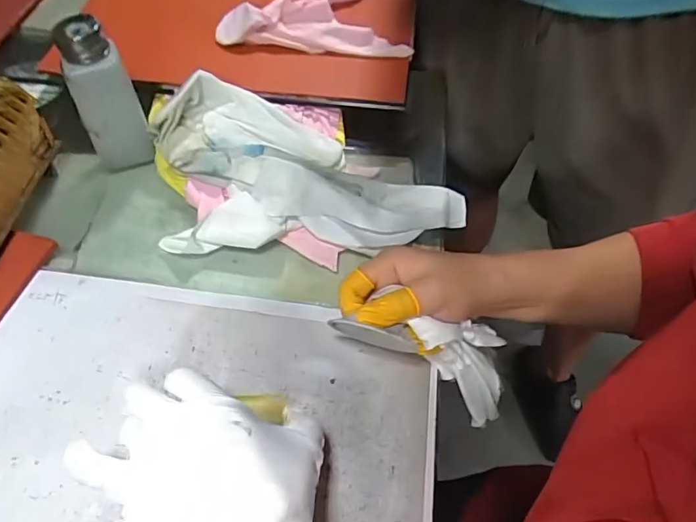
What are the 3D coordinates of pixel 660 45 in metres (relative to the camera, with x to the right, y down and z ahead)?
(0.305, -0.209, 0.542)

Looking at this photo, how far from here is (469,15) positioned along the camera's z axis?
23.18 inches

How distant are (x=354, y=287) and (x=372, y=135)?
318 millimetres

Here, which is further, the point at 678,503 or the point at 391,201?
the point at 391,201

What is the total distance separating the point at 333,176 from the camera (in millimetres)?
460

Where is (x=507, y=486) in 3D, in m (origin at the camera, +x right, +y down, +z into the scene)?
(0.135, 0.195, 0.420)

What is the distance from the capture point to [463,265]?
0.346 meters

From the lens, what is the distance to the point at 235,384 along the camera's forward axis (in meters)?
0.354

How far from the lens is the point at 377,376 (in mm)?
360

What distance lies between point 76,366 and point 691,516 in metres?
0.374

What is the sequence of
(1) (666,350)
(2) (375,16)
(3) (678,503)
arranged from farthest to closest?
(2) (375,16) → (1) (666,350) → (3) (678,503)

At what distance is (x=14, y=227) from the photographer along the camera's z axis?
16.93 inches

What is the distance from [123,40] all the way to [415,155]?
0.478m

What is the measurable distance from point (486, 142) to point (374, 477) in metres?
0.534

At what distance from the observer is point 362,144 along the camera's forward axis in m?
0.533

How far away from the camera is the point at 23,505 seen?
291 millimetres

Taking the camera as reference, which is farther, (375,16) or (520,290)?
(375,16)

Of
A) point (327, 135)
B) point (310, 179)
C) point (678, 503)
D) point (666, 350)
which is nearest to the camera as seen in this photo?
point (678, 503)

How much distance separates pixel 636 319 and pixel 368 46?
0.382m

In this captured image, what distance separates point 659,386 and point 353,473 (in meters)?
0.184

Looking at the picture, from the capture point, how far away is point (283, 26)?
1.917ft

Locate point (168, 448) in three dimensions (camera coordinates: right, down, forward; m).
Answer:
(-0.093, 0.097, 0.241)
